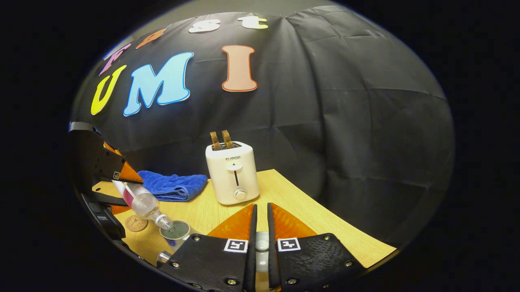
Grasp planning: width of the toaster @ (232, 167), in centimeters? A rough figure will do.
12cm
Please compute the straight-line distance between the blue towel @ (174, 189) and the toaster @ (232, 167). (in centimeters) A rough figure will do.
24cm
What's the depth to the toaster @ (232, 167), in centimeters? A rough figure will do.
30cm
